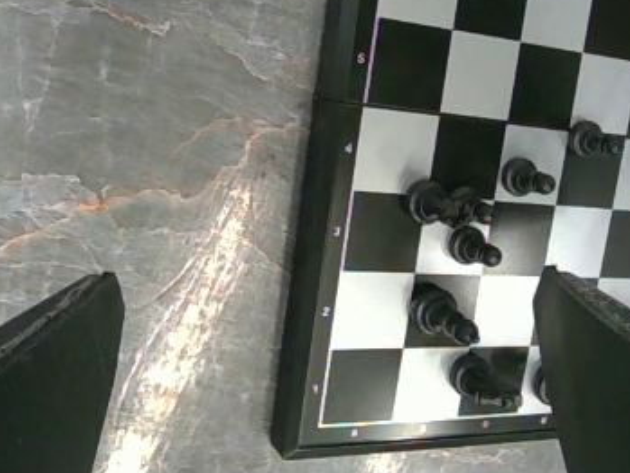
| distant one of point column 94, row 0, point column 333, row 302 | point column 333, row 302 |
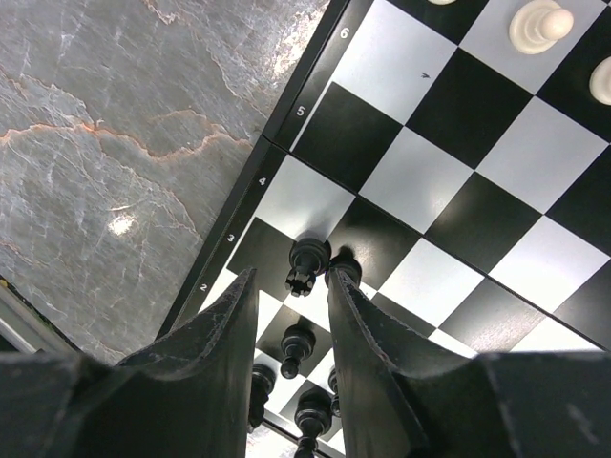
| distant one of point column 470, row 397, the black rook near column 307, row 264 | the black rook near column 307, row 264 |
